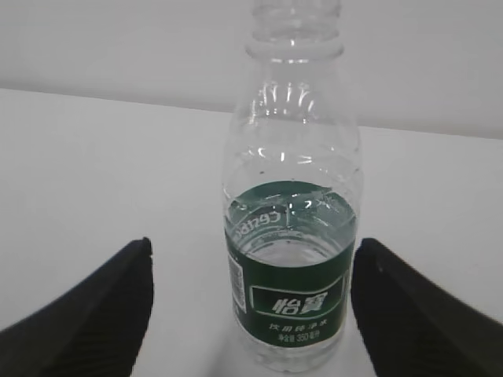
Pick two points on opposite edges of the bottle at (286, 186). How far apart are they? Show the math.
True size ≈ 12.0 cm
Edges: (222, 186), (361, 186)
Size in pixels = 361 − 222 = 139 px
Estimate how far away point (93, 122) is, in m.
0.457
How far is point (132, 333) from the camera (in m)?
0.104
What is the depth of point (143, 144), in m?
0.408
